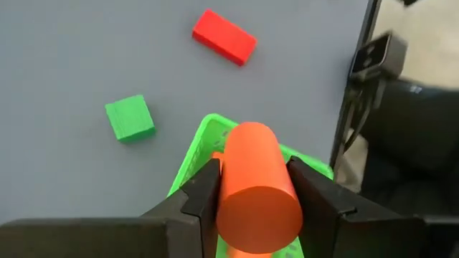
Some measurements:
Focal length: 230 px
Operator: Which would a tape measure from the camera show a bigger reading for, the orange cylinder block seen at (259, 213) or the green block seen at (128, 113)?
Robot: the green block
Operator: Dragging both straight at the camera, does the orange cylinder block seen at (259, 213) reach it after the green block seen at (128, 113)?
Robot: no
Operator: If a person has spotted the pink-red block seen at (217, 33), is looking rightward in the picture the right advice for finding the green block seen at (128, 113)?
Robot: no
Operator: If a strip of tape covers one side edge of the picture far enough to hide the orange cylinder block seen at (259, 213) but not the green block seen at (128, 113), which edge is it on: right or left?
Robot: right
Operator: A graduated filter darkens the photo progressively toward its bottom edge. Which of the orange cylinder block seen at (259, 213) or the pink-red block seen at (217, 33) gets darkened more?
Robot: the orange cylinder block
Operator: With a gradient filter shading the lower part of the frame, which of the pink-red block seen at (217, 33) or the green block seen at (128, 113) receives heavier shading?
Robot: the green block
